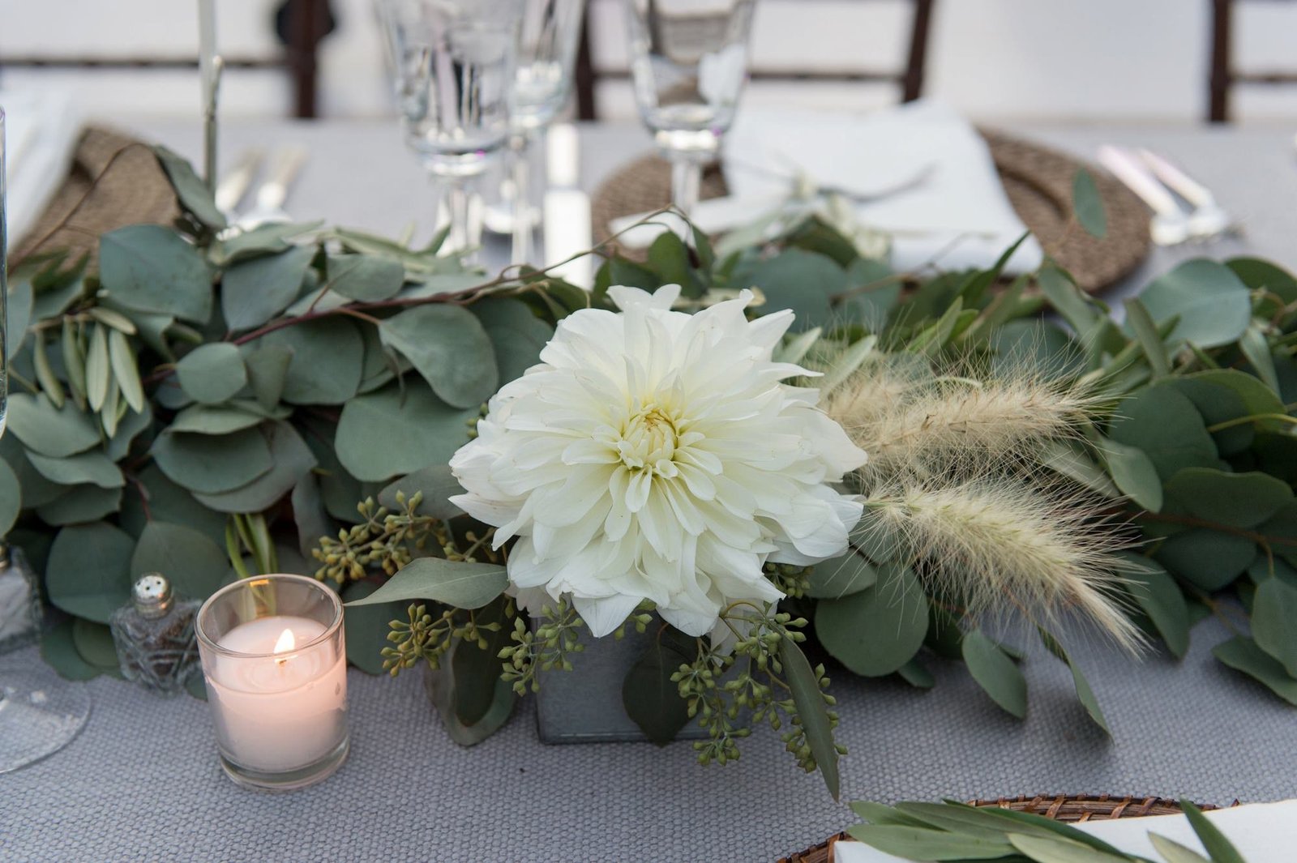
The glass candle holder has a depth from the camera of 26.4 in.
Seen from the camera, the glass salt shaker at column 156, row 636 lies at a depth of 27.8 in.
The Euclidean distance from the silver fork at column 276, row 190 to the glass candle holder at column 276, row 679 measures 16.8 in.
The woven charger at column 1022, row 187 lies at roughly 41.8 in from the camera.
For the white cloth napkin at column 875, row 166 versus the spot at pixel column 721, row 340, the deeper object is the white cloth napkin at column 875, row 166.
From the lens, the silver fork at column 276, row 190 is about 40.3 in away.
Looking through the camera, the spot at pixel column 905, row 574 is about 27.5 in away.
